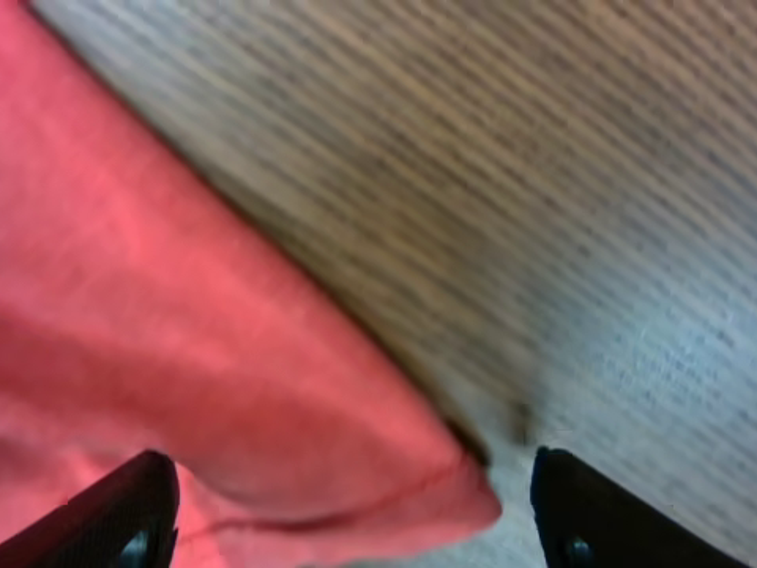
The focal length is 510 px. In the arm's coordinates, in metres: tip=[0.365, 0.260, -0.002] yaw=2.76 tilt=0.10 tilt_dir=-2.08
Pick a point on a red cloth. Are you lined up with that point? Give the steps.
Red cloth: at (95, 325)
Going straight down, the gripper lands at: (364, 442)
Offset right in the image ≈ -0.051 m
Offset up in the image ≈ 0.025 m
Image right, in the arm's axes = (cos(yaw), sin(yaw)) = (cos(2.76), sin(2.76)) = (-0.928, 0.372)
Image up, in the arm's axes = (-sin(yaw), cos(yaw)) = (-0.372, -0.928)
Move = offset right * image right + offset up * image up = -0.051 * (-0.928, 0.372) + 0.025 * (-0.372, -0.928) = (0.038, -0.042) m
New position = tip + move = (0.365, 0.260) + (0.038, -0.042) = (0.403, 0.218) m
Distance to move = sqrt(0.038^2 + (-0.042)^2) = 0.057 m
Lined up (within 0.02 m)? 0.057 >= 0.02, so no
